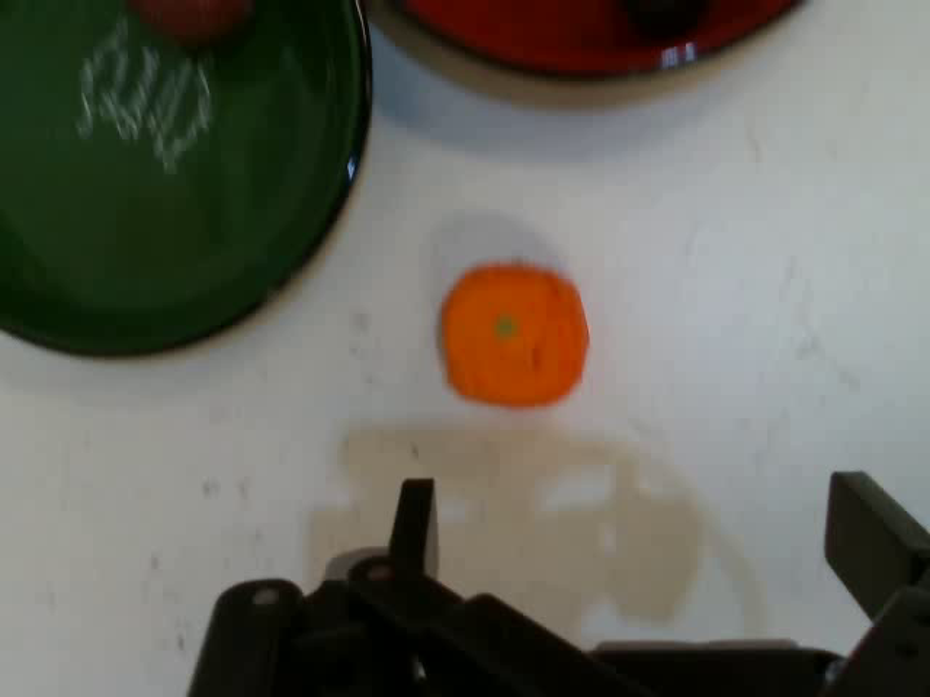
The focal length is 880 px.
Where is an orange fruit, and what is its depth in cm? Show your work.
Pixel: (515, 325)
Edges: (442, 334), (587, 334)
Size in pixels = 587 − 442 = 145 px
True size ≈ 5.8 cm
Depth = focal length × true size ÷ size in pixels = 880 × 5.8 ÷ 145 = 35.2 cm
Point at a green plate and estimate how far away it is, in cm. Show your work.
Pixel: (176, 180)
Edges: (186, 54), (186, 341)
Size in pixels = 341 − 54 = 287 px
True size ≈ 12.9 cm
Depth = focal length × true size ÷ size in pixels = 880 × 12.9 ÷ 287 = 39.6 cm
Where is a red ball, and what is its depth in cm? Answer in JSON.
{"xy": [195, 22], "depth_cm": 36.2}
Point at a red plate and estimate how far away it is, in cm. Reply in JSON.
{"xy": [554, 37], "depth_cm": 36.5}
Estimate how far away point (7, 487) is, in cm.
40.5
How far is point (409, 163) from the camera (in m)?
0.385
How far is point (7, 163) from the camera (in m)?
0.399
